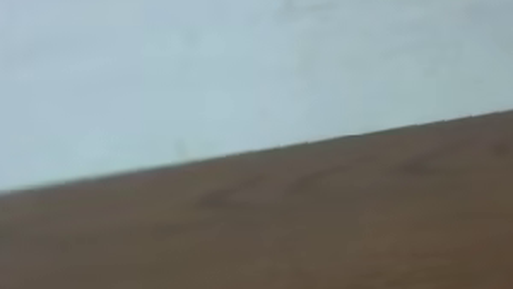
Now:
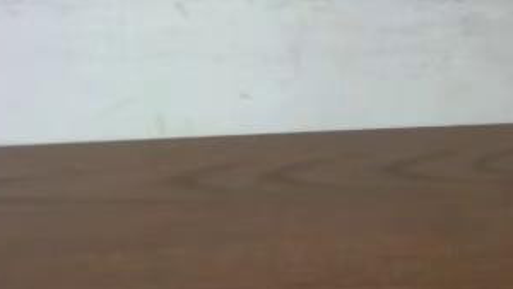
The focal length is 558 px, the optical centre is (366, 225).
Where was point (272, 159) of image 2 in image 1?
[292, 171]
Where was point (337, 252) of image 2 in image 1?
[364, 256]
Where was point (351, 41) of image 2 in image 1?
[357, 46]
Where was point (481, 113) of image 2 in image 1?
[495, 102]
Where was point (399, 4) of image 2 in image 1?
[400, 3]
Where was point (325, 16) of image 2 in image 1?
[328, 24]
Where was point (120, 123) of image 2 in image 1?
[141, 153]
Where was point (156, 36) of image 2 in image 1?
[166, 64]
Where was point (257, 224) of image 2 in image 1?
[282, 237]
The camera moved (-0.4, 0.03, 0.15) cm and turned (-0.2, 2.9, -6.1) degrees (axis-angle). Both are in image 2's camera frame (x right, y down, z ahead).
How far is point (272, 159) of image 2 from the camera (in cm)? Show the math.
Match in image 1: (292, 171)
Lens distortion: small
Without the rotation = (292, 171) rotated by (0.2, -2.9, 6.1) degrees = (269, 159)
Parallax in x = 269 - 272 = -3 px, too small to triangulate
Depth by eye: about 55.2 cm
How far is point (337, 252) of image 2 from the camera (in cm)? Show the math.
Match in image 1: (364, 256)
Lens distortion: small
Without the rotation = (364, 256) rotated by (0.2, -2.9, 6.1) degrees = (333, 252)
Parallax in x = 333 - 337 = -4 px, too small to triangulate
Depth by eye: about 42.4 cm
